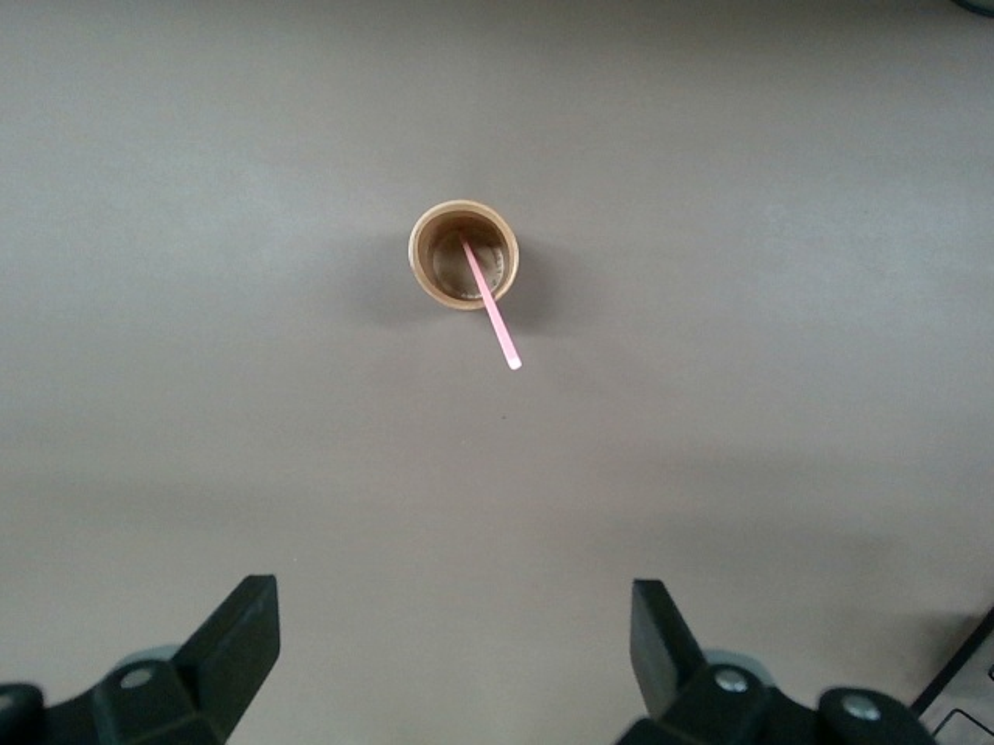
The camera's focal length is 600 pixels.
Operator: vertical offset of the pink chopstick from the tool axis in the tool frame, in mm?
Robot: 44 mm up
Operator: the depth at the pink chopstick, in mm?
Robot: 393 mm
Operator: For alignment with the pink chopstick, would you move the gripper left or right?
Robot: right
